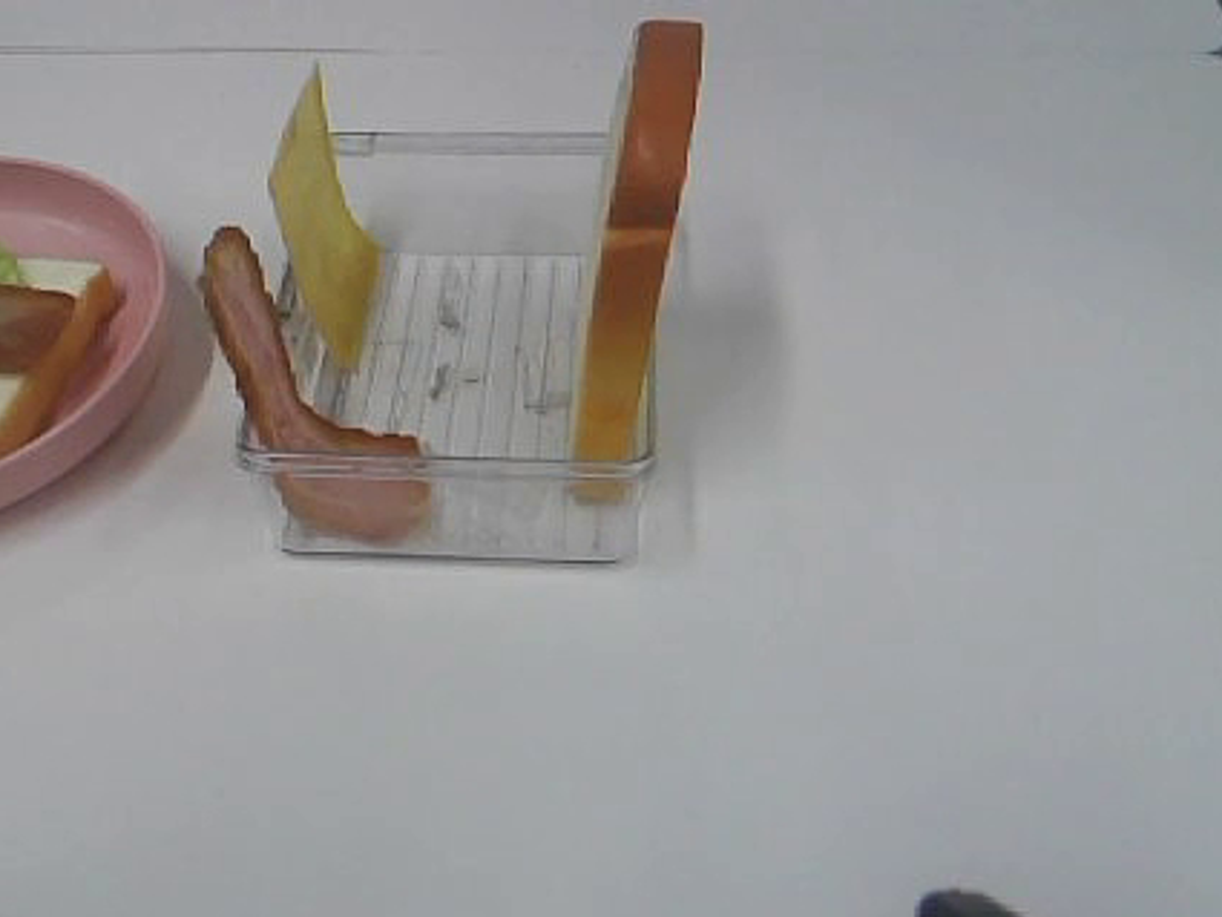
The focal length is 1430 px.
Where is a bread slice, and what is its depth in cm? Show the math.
Position in the image: (657, 107)
Edges: (598, 234), (669, 246)
Size in the image = √((669 − 598)² + (246 − 234)²) = 72 px
Real size ≈ 2.1 cm
Distance from the camera = focal length × real size / size in the image = 1430 × 2.1 / 72 = 41.7 cm
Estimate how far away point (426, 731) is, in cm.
43.5
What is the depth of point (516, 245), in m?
0.591
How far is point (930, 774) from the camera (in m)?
0.417
